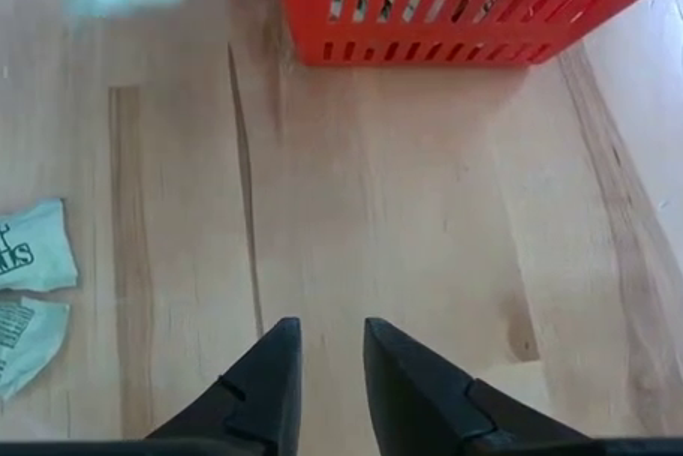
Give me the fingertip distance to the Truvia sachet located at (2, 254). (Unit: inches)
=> 4.3 in.
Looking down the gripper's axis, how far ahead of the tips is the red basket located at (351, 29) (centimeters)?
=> 6.5 cm.
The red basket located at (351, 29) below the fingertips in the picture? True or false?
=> False.
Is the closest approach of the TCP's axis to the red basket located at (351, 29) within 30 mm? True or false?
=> False.
